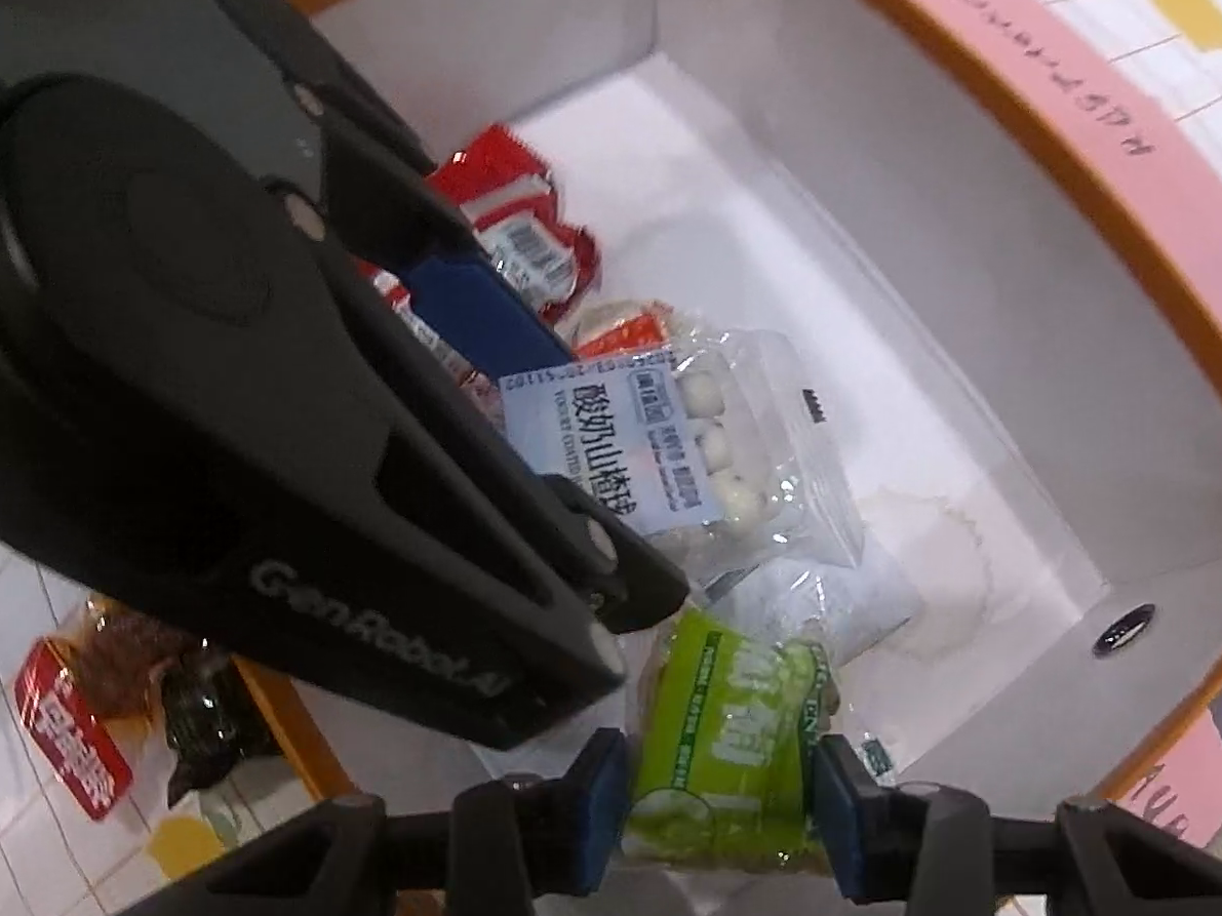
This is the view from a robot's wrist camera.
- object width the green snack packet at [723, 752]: 2.8 centimetres
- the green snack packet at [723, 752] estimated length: 4.3 centimetres
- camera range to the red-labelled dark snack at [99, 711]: 19.9 centimetres
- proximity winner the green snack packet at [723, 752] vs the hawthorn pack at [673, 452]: the green snack packet
